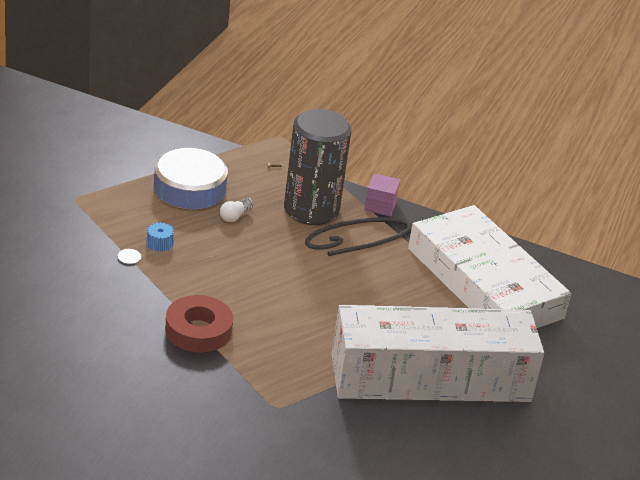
Q: From the camera, how far is pixel (493, 427), in centimetres? Round it.
A: 152
Q: From the camera, how far is the can @ (190, 179), in centimetres? Round it.
A: 174
Q: From the camera, how far is the gear @ (160, 237), in centimetres? Round it.
A: 167
Q: From the camera, how far is the bulb @ (235, 209), in centimetres? Round it.
A: 173
Q: From the camera, how far is pixel (481, 230), in centimetres? Round it.
A: 172
Q: From the camera, how far is pixel (512, 345), in centimetres? Round it.
A: 151
Q: If I'm looking through this camera, how far away is pixel (205, 348), in centimetres? Round it.
A: 155
Q: Between the can @ (190, 179) and the gear @ (160, 237), how far is it, in centimetres? Round it.
A: 10
